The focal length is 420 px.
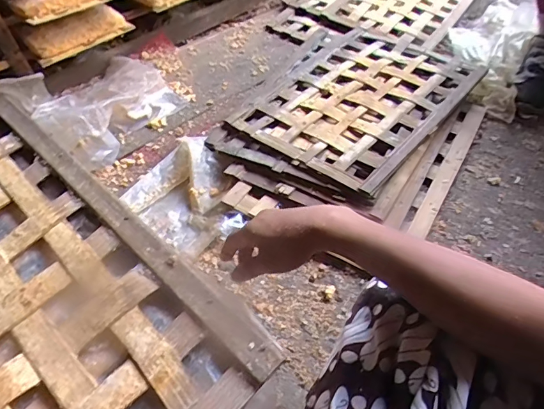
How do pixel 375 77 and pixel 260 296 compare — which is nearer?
pixel 260 296

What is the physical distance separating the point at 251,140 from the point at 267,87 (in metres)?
0.179

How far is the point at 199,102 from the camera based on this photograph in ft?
3.337

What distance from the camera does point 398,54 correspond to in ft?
3.484

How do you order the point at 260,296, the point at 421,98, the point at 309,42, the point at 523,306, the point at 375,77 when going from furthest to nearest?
1. the point at 309,42
2. the point at 375,77
3. the point at 421,98
4. the point at 260,296
5. the point at 523,306

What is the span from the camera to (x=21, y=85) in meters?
0.892

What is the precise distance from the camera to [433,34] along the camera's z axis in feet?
3.994

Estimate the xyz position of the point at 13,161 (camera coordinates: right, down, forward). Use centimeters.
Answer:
(-31.9, -5.3, 51.8)

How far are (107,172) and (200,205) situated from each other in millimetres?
226

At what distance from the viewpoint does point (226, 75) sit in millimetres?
1092

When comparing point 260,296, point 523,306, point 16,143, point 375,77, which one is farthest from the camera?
point 375,77

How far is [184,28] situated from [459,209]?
0.971m

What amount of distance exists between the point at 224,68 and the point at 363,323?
0.858 m

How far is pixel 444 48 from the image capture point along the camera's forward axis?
3.593 feet

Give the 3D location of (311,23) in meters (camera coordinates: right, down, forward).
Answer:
(0.125, -0.564, 1.312)

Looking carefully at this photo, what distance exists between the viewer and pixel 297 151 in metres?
0.807

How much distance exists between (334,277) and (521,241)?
322 millimetres

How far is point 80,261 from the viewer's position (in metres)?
0.419

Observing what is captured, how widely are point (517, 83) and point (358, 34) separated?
44.2cm

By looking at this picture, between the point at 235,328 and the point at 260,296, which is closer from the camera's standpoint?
the point at 235,328

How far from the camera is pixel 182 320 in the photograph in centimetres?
37.8

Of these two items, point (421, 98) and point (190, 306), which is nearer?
point (190, 306)

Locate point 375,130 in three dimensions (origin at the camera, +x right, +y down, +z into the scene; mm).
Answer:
(204, -145, 824)
